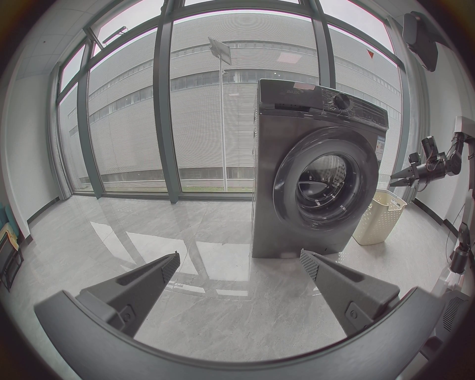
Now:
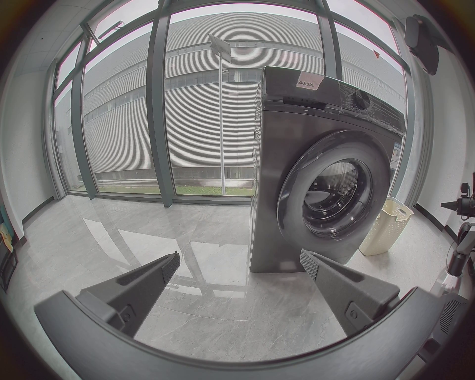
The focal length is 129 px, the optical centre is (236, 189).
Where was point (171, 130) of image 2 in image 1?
[175, 130]
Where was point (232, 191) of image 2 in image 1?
[234, 187]
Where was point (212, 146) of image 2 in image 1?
[215, 145]
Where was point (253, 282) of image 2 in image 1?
[255, 267]
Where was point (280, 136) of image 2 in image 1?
[273, 135]
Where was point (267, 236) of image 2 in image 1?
[266, 221]
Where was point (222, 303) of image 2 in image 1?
[227, 286]
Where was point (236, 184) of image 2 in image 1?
[238, 184]
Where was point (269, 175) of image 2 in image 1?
[265, 168]
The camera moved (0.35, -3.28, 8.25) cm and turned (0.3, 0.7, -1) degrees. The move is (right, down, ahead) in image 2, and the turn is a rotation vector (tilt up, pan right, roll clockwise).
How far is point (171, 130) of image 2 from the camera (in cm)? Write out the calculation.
Match in image 1: (175, 130)
Lens distortion: too large to triangulate
Depth ≈ 101.8 cm
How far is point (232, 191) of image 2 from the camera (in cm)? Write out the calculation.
Match in image 1: (234, 187)
Lens distortion: small
Corrected for the turn = (234, 187) rotated by (-0.3, -0.7, 1) degrees = (232, 188)
Disparity in y = 188 - 191 = -3 px, too small to triangulate
Depth ≈ 125.6 cm
